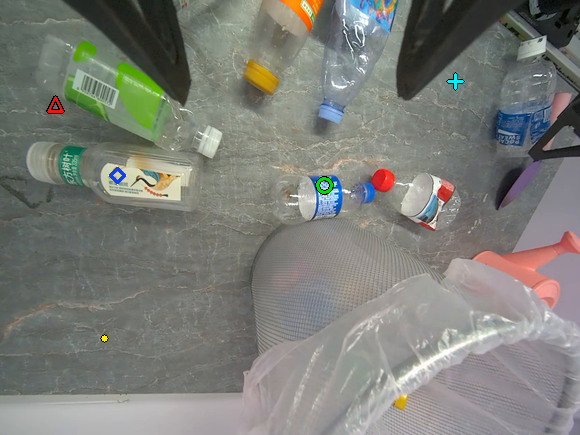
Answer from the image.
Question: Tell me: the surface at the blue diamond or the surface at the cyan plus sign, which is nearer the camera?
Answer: It's the surface at the blue diamond.

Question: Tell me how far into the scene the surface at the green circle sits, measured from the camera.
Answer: Somewhere near 12.9 inches.

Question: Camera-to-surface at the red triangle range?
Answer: Approximately 10.8 inches.

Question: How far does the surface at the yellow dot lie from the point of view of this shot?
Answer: It's about 14.3 inches away.

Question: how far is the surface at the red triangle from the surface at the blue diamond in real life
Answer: Close to 4.3 inches.

